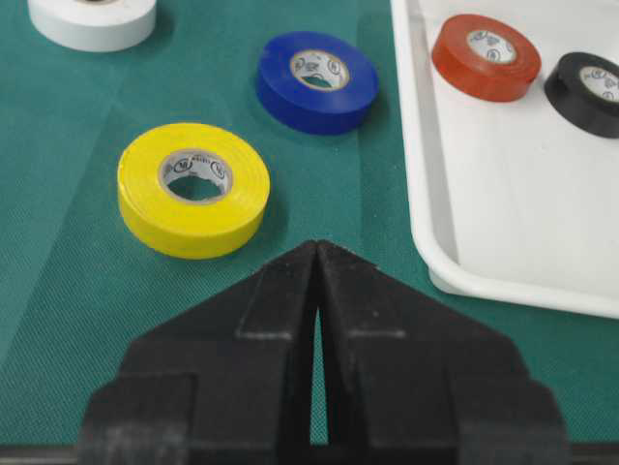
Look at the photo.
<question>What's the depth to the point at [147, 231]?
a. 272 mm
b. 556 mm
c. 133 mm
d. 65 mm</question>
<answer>a</answer>
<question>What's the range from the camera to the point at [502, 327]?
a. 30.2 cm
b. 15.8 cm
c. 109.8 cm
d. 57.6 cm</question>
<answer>a</answer>
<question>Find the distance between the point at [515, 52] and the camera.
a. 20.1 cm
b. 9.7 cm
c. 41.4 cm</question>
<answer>c</answer>
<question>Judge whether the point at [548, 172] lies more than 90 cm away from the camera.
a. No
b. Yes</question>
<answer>a</answer>
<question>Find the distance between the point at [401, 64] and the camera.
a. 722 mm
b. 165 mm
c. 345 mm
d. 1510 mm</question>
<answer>c</answer>
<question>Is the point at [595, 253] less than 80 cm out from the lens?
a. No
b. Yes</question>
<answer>b</answer>
